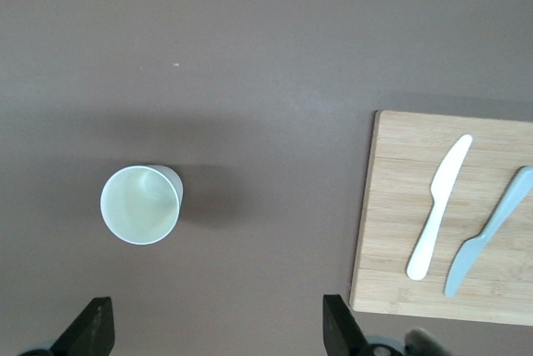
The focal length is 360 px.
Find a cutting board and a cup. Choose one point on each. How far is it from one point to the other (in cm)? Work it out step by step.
Cutting board: pixel (411, 143), depth ≈ 38.8 cm
Cup: pixel (141, 195), depth ≈ 40.9 cm
Difference in the image plane ≈ 30.6 cm
Depth difference = 40.9 − 38.8 = 2.1 cm
Total distance = √(difference in the image plane² + depth difference²) = √(30.6² + 2.1²) = 30.7 cm
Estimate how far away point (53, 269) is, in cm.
43.0
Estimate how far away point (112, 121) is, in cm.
40.2
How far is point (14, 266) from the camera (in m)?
0.430
